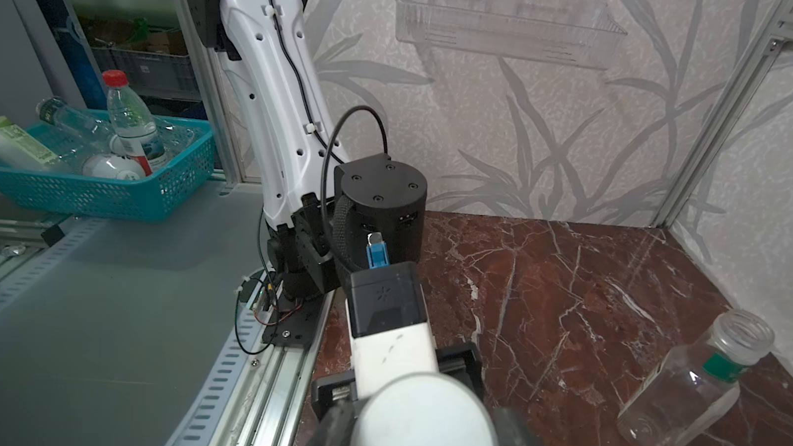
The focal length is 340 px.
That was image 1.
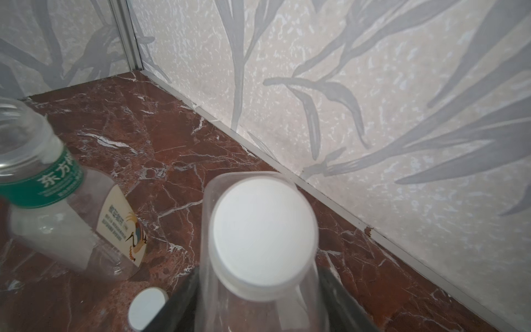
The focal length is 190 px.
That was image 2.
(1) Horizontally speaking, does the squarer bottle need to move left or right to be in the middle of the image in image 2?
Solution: Right.
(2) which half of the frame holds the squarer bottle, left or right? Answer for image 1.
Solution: Right.
